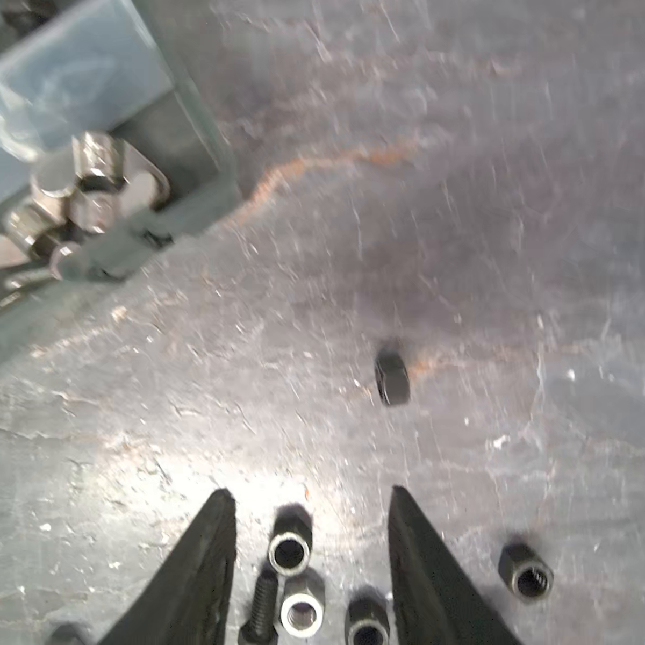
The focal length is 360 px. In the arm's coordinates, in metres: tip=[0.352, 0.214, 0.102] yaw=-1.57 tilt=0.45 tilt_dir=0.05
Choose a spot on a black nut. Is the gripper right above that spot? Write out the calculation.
Black nut: at (526, 574)
Where the gripper would land: (311, 412)
Offset right in the picture ~ 0.108 m
Offset up in the picture ~ -0.074 m
Picture right, in the arm's axes = (cos(yaw), sin(yaw)) = (cos(-1.57), sin(-1.57)) = (0.001, -1.000)
Picture up, in the arm's axes = (-sin(yaw), cos(yaw)) = (1.000, 0.001)
Move = offset right * picture right + offset up * picture up = 0.108 * (0.001, -1.000) + (-0.074) * (1.000, 0.001) = (-0.074, -0.108) m
Goal = tip + move = (0.352, 0.214) + (-0.074, -0.108) = (0.278, 0.106) m
Length of the move = sqrt((-0.074)**2 + (-0.108)**2) = 0.131 m
Lined up (within 0.02 m)? 0.131 >= 0.02, so no
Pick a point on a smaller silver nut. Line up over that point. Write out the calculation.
Smaller silver nut: at (304, 587)
Where the gripper would land: (311, 412)
Offset right in the picture ~ -0.003 m
Offset up in the picture ~ -0.081 m
Picture right, in the arm's axes = (cos(yaw), sin(yaw)) = (cos(-1.57), sin(-1.57)) = (0.001, -1.000)
Picture up, in the arm's axes = (-sin(yaw), cos(yaw)) = (1.000, 0.001)
Move = offset right * picture right + offset up * picture up = -0.003 * (0.001, -1.000) + (-0.081) * (1.000, 0.001) = (-0.081, 0.003) m
Goal = tip + move = (0.352, 0.214) + (-0.081, 0.003) = (0.271, 0.217) m
Length of the move = sqrt((-0.081)**2 + 0.003**2) = 0.081 m
Already lined up (within 0.02 m)? 0.081 >= 0.02, so no
